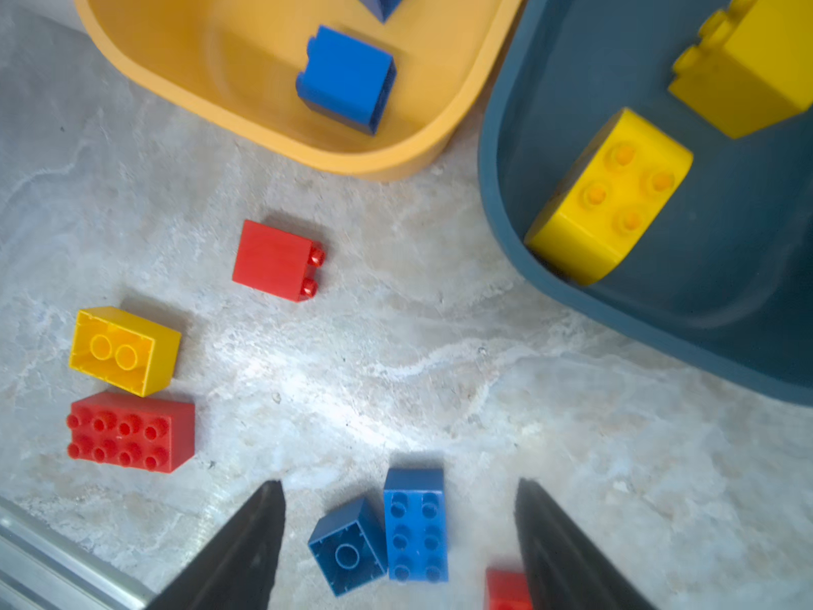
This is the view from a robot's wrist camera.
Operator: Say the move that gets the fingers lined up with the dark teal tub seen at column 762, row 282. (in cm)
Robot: 17.1 centimeters right, 2.4 centimeters up
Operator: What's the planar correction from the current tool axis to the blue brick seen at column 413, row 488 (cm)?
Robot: 0.8 centimeters right, 7.1 centimeters down
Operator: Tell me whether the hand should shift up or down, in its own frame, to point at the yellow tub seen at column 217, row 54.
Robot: Up
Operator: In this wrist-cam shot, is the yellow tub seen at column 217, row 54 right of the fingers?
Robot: No
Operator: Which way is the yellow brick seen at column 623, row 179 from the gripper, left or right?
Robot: Right
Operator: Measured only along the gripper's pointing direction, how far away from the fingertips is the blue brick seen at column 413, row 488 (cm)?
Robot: 5.6 centimeters
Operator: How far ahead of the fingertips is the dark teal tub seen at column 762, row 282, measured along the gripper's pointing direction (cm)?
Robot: 8.4 centimeters
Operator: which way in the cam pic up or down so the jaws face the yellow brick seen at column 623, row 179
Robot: Up
